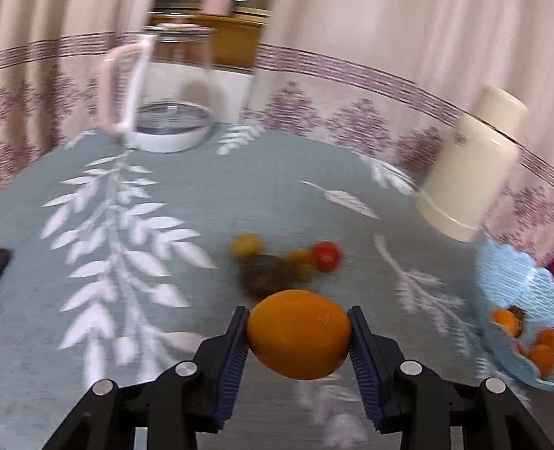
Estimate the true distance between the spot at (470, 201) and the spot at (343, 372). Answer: Measured in 3D, the distance from the spot at (470, 201) to the spot at (343, 372) is 334 millimeters.
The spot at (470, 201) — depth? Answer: The camera is separated from the spot at (470, 201) by 361 millimeters.
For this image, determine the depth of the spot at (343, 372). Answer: Judging by eye, the spot at (343, 372) is 185 millimeters from the camera.
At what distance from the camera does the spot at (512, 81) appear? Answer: The z-distance from the camera to the spot at (512, 81) is 444 millimeters.
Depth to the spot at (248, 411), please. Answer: Judging by eye, the spot at (248, 411) is 151 millimeters from the camera.
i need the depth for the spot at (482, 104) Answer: Measured from the camera, the spot at (482, 104) is 316 millimeters away.
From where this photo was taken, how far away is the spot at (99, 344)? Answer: The estimated depth of the spot at (99, 344) from the camera is 159 millimeters.
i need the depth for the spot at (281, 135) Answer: From the viewpoint of this photo, the spot at (281, 135) is 526 millimeters away.
